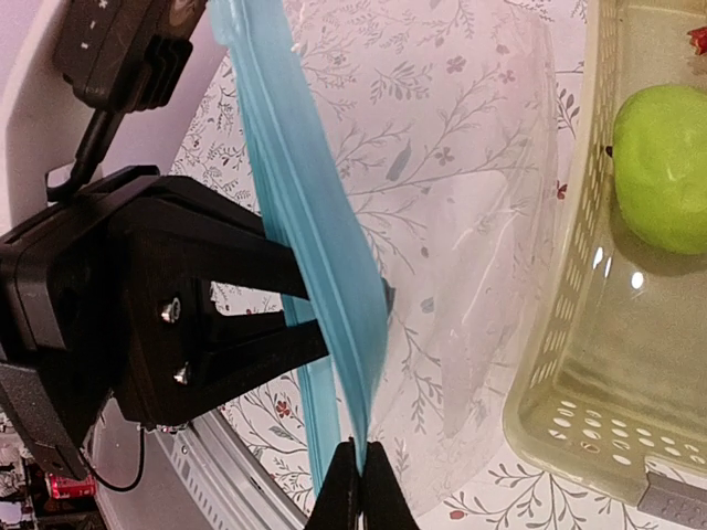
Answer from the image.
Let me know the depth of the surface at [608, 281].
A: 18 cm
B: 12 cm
A: 18 cm
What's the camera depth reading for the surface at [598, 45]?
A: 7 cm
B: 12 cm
B: 12 cm
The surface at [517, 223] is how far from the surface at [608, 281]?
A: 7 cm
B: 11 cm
A: 7 cm
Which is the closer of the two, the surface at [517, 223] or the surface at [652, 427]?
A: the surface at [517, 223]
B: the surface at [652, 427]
B: the surface at [652, 427]
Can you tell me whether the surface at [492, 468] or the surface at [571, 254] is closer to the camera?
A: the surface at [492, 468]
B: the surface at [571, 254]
B: the surface at [571, 254]
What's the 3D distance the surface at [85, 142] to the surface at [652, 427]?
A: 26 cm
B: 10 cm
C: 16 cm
A: 26 cm
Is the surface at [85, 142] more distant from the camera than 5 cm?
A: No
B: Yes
B: Yes
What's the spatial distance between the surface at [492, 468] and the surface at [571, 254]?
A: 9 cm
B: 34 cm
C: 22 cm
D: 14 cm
D: 14 cm
